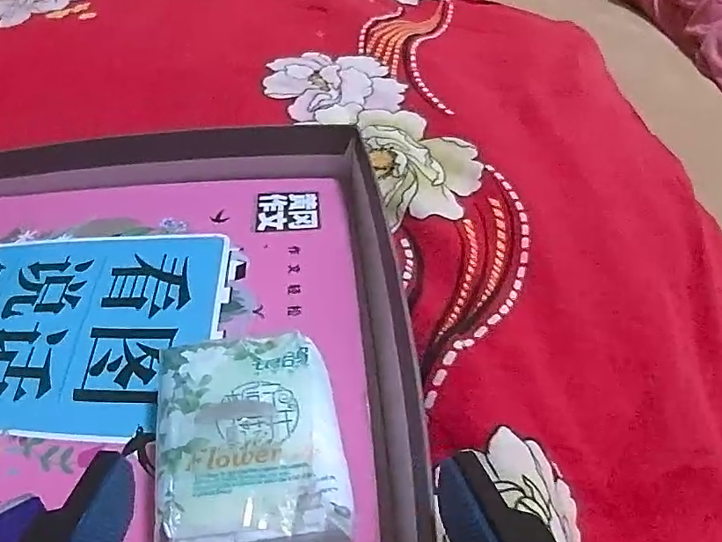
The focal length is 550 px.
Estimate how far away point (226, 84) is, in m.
0.365
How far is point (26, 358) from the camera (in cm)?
20.7
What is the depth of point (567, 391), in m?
0.198
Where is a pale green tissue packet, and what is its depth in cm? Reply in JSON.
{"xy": [253, 498], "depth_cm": 14.0}
